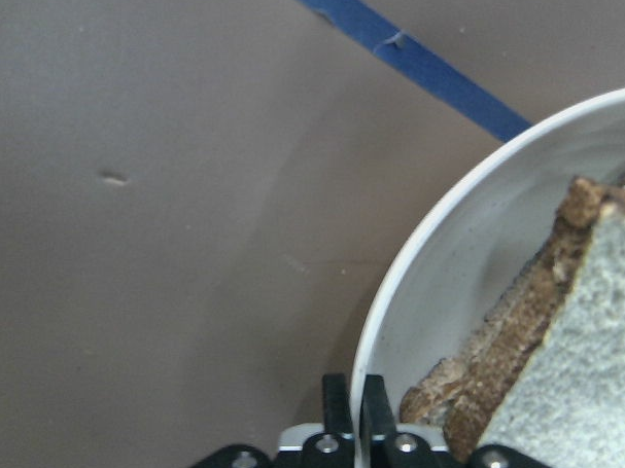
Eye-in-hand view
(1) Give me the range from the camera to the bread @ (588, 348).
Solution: 13.5 cm
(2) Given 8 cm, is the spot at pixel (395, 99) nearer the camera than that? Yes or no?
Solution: no
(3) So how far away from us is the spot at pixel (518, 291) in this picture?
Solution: 14.6 cm
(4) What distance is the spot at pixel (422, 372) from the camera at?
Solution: 15.7 cm
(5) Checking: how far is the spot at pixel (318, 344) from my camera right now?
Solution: 16.4 cm
